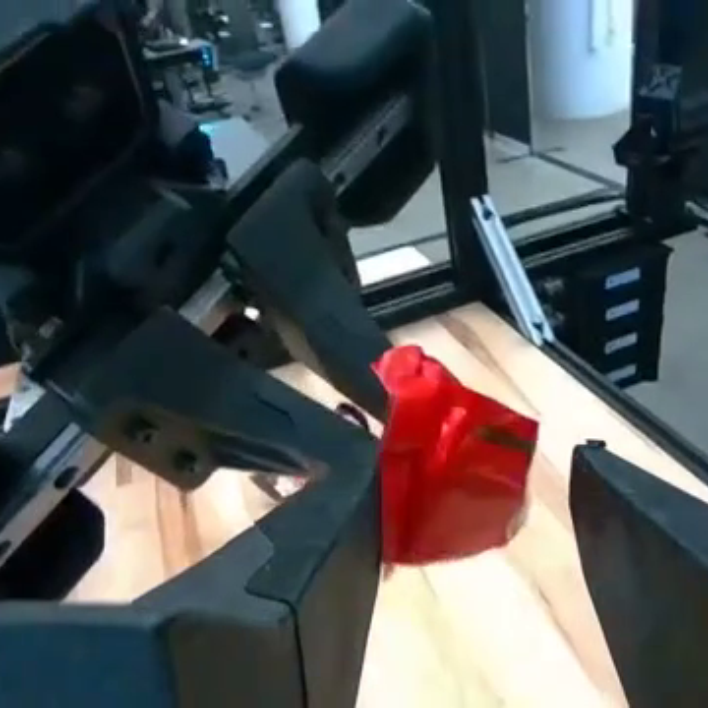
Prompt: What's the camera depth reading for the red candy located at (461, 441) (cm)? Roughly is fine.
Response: 10 cm

